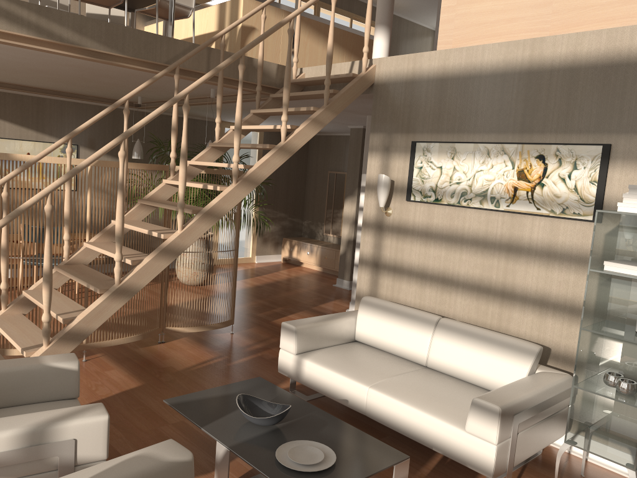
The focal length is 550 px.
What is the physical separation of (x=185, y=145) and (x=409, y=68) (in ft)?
6.56

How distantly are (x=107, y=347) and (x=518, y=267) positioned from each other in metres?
3.51

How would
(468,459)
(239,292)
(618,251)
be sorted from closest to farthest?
(468,459), (618,251), (239,292)

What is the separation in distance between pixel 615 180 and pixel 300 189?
290 inches

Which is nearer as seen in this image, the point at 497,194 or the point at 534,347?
the point at 534,347

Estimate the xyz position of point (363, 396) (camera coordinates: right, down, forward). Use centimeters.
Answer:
(28, 99, 346)

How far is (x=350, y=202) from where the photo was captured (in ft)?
26.8

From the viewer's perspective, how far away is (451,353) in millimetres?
3712

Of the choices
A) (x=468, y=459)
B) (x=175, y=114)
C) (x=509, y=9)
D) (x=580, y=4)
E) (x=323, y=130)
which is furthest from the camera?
(x=323, y=130)

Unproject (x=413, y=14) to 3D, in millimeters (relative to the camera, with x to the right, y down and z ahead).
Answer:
(1967, -4663, 11438)

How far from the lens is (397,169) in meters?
4.63

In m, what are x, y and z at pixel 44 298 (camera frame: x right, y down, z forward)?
(-1.59, 0.34, 3.20)

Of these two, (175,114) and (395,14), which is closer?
(175,114)

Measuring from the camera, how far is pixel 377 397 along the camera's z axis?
338 cm

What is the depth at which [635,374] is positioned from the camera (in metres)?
3.08

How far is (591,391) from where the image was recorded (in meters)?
2.92

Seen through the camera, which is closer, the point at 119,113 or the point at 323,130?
the point at 119,113

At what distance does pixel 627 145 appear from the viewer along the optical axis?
11.0ft

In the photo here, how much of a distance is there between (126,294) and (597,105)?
3.21m

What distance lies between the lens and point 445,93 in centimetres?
427

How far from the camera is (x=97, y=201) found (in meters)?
4.40

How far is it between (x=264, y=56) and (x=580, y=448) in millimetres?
5213

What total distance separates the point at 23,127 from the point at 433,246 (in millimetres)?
5615
